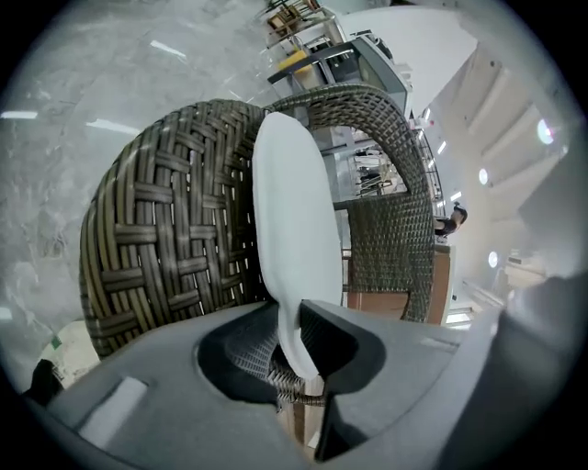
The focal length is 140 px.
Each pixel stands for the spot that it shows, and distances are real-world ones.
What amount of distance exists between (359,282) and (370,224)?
0.552 feet

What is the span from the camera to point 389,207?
12.99 inches

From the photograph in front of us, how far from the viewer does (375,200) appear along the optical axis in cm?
33.5

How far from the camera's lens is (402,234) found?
0.335 metres

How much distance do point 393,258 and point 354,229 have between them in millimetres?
146

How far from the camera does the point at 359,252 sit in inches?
14.57

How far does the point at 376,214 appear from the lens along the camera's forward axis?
34.4cm

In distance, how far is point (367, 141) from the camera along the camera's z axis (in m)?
0.726

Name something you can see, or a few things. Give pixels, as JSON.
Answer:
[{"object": "cushion", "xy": [294, 219]}, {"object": "woven chair", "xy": [174, 247]}]

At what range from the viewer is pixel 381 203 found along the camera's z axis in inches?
13.09

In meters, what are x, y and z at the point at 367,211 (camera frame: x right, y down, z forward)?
(0.203, -0.062, 0.350)

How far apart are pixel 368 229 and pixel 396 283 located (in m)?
0.179

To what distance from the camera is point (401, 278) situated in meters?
0.333

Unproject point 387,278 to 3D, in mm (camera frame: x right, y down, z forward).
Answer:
(273, 129, 345)

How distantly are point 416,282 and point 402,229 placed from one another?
16.7 centimetres
